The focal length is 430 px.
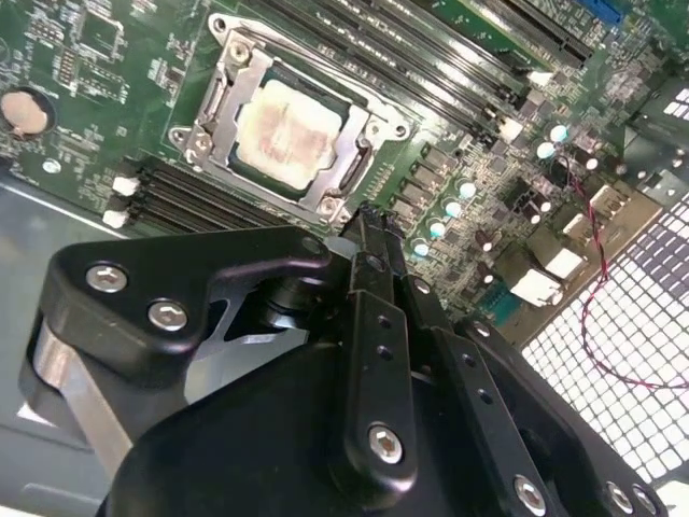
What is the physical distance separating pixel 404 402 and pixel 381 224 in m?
0.09

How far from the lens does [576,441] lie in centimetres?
8.7

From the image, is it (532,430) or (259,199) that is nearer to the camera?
(532,430)

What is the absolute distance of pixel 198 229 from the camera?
9.27 inches

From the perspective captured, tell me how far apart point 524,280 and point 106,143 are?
0.734ft

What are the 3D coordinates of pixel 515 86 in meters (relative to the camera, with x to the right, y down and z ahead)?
(0.079, -0.078, 0.195)

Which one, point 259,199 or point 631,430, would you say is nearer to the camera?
point 631,430

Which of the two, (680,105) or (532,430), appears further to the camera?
(680,105)

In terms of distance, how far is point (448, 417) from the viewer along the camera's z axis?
8.1 centimetres

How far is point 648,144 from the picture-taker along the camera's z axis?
0.20 meters

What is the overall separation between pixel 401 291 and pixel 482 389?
0.04 m

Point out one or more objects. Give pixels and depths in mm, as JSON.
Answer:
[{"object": "green circuit board", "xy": [75, 74], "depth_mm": 194}, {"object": "cover", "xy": [239, 82], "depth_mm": 191}, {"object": "small pale silvery cpu", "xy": [285, 135], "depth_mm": 202}]

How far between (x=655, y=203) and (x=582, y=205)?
3.0 cm

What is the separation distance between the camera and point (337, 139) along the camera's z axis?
0.668 ft

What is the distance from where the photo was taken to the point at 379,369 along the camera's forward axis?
0.251ft

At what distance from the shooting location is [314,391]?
7.5cm

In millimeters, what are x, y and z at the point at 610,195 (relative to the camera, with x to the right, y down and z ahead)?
(134, -30, 211)

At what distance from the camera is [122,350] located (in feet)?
0.21
